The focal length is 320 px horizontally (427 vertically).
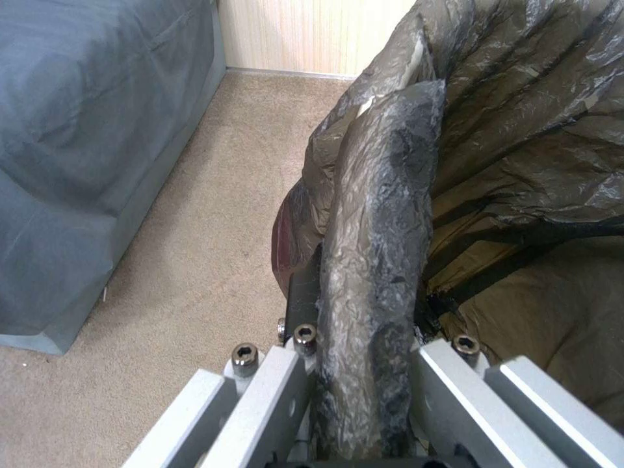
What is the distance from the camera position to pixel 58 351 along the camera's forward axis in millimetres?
537

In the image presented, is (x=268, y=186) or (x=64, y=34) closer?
(x=64, y=34)

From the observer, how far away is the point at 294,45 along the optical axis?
0.986 m

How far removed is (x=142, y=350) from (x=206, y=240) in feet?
0.669

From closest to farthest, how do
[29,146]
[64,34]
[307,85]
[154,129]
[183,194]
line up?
[29,146], [64,34], [154,129], [183,194], [307,85]

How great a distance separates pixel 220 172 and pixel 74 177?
14.28 inches

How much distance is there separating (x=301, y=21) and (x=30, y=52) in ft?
2.253

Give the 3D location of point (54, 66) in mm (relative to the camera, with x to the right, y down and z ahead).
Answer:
(-355, -177, 432)

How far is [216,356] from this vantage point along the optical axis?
544mm

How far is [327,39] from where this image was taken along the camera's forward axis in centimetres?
96.1

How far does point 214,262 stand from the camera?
646 millimetres

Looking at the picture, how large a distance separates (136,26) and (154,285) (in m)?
0.358

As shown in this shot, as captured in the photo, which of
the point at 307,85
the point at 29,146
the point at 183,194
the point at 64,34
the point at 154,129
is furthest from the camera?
the point at 307,85

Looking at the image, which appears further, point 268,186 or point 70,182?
point 268,186

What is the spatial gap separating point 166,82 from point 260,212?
27.8 centimetres

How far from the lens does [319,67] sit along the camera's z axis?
1015 mm

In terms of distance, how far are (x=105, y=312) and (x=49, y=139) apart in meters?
0.272

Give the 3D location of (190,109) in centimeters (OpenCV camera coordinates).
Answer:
(-28.5, -22.6, 74.4)

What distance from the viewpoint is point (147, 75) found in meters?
0.586

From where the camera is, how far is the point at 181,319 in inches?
22.84

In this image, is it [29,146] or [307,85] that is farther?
[307,85]

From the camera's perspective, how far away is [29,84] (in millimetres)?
404

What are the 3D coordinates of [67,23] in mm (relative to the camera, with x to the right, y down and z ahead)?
(-384, -253, 494)
